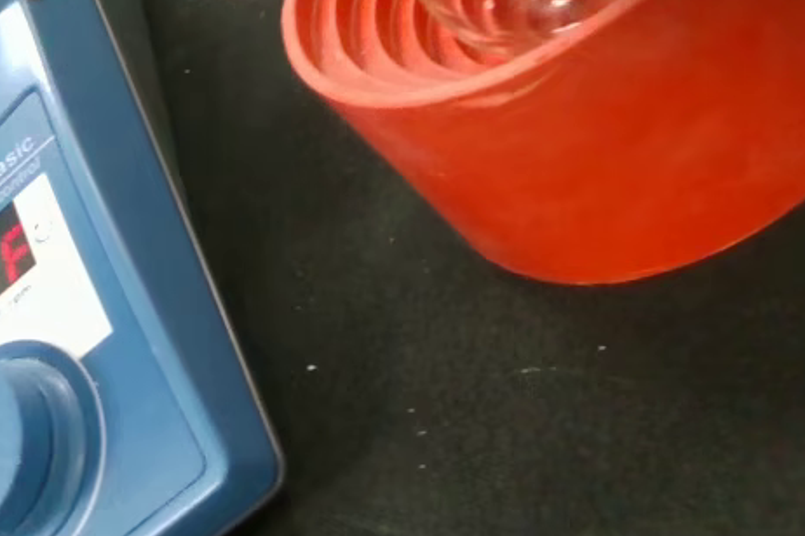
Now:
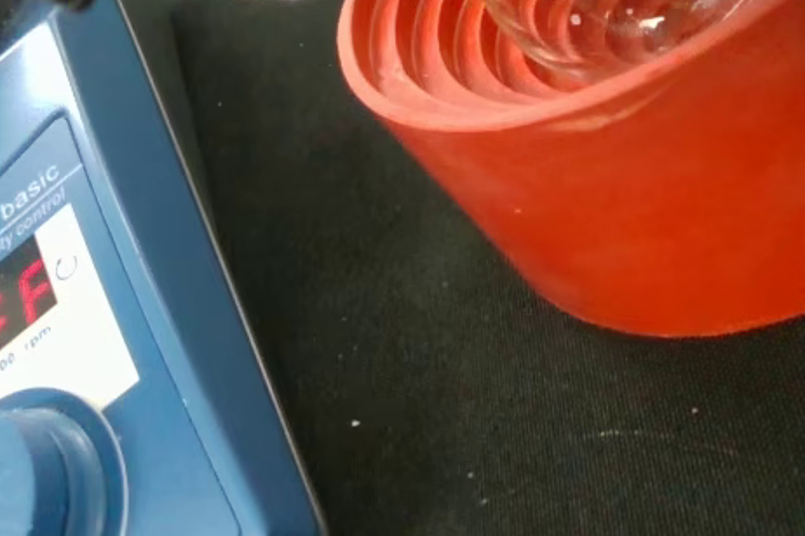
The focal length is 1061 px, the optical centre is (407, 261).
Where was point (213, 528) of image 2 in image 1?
[181, 459]
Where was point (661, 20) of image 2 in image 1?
[571, 0]
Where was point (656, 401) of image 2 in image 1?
[570, 341]
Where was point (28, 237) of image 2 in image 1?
[8, 204]
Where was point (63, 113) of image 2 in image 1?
[36, 89]
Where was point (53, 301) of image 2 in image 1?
[32, 262]
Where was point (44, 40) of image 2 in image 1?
[16, 19]
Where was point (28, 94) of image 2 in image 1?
[3, 71]
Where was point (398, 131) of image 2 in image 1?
[335, 106]
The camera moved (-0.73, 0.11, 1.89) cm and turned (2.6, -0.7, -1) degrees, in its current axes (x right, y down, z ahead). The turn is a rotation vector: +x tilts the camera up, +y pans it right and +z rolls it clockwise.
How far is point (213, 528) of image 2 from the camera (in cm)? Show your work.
Match in image 1: (181, 459)
Lens distortion: small
Without the rotation = (181, 459) rotated by (-2.6, 0.7, 1) degrees = (189, 505)
Disparity in x = 189 - 213 = -24 px
Pixels from centre = 189 - 407 = -218 px
Depth = (focal length * move right - pixels from centre * move ahead) / disparity = (1061 * (-0.73) - (-218) * 1.89) / (-24) = (-774.53 - (-412.02)) / (-24) = -362.51 / (-24) = 15.1 cm
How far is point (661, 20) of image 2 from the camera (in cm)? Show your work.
Match in image 1: (571, 0)
Lens distortion: small
Without the rotation = (571, 0) rotated by (-2.6, 0.7, 1) degrees = (587, 53)
Disparity in x = 587 - 661 = -74 px
Pixels from centre = 587 - 407 = 180 px
Depth = (focal length * move right - pixels from centre * move ahead) / disparity = (1061 * (-0.73) - 180 * 1.89) / (-74) = (-774.53 - 340.2) / (-74) = -1114.73 / (-74) = 15.1 cm
